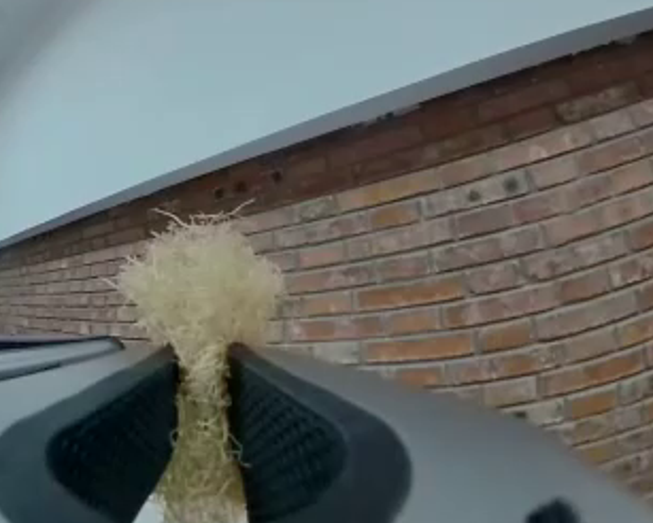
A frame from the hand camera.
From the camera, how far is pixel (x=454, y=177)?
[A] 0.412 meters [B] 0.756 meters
[B]

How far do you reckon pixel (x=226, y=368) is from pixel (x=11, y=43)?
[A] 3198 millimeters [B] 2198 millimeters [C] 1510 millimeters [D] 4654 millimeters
[A]

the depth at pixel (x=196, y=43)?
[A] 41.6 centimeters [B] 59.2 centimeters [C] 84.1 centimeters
[C]

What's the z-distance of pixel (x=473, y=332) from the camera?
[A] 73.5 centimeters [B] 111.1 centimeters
[A]

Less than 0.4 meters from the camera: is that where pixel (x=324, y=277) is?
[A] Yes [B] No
[B]

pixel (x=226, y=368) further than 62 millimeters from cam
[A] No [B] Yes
[B]

